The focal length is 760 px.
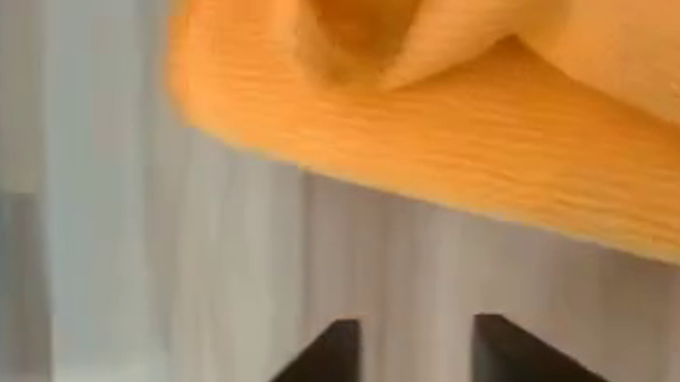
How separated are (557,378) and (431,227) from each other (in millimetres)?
71

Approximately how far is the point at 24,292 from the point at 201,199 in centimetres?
8.8

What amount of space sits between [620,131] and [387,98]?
3.9 cm

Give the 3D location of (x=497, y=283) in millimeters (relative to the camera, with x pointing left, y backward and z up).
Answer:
(-30, -143, -18)

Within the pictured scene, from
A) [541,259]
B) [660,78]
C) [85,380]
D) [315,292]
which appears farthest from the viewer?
[85,380]

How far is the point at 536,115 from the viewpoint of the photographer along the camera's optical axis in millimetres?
123

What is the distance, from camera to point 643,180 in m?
0.12

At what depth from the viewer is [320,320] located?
0.553 feet

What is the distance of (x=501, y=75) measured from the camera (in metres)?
0.13

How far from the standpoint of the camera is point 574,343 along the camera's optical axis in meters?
0.14

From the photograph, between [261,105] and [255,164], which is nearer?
[261,105]

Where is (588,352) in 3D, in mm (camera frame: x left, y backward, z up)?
(-44, -133, -29)

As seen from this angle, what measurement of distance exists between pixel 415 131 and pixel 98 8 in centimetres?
11.7

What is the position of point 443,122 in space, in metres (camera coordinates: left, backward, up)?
(-0.018, -0.128, 0.012)

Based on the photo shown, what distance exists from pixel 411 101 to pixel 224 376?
94 mm

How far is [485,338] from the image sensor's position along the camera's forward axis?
96 mm

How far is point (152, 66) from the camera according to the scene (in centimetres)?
19.6

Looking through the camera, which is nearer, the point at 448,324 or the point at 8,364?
the point at 448,324

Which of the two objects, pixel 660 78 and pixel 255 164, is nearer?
pixel 660 78

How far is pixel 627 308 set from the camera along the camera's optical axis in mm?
129

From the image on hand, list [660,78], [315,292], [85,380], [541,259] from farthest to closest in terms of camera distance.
[85,380], [315,292], [541,259], [660,78]

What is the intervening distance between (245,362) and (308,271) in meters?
0.03

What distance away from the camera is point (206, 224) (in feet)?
0.62
